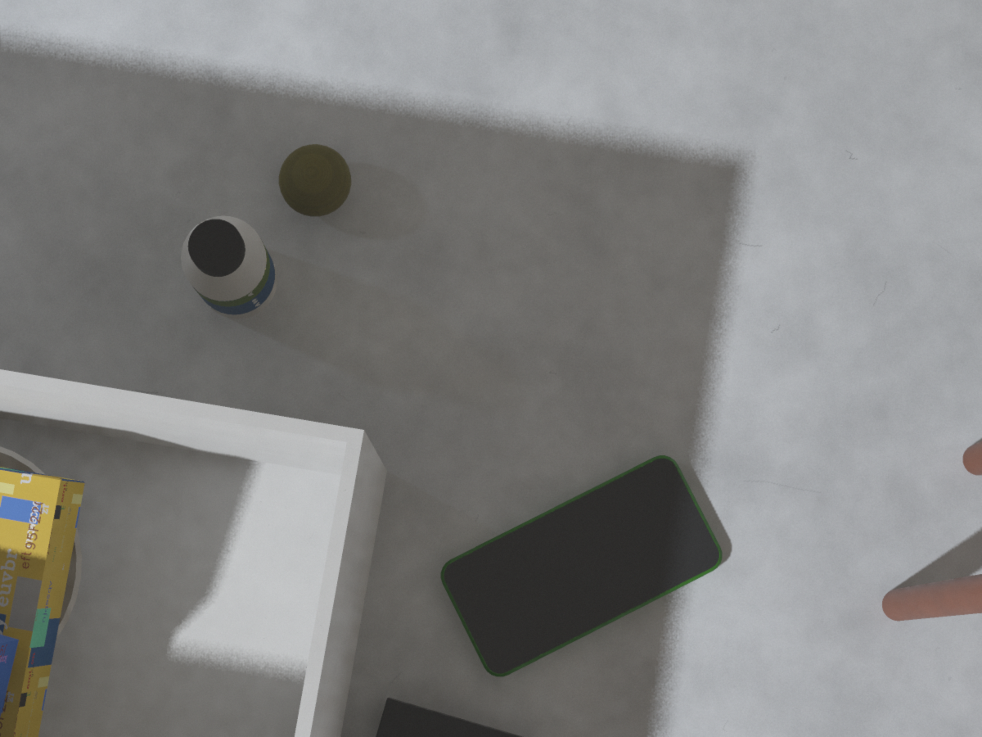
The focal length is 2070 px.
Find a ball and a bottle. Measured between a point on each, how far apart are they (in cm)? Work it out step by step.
Ball: at (314, 180), depth ≈ 120.5 cm
Bottle: at (229, 267), depth ≈ 113.6 cm
Gap in the image plane ≈ 6.7 cm
Depth gap = 120.5 - 113.6 = 6.9 cm
Total distance = √(gap in the image plane² + depth gap²) = √(6.7² + 6.9²) = 9.6 cm
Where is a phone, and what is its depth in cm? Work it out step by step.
Pixel: (581, 566)
Edge pixels: (463, 625), (698, 506)
Apparent span = √((698 - 463)² + (625 - 506)²) = 263 px
Physical span ≈ 15.4 cm
Depth = focal length × physical span / apparent span = 2070 × 15.4 / 263 = 121.2 cm
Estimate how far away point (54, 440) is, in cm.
122.3
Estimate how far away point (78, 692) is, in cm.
120.3
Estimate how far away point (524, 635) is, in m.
1.202
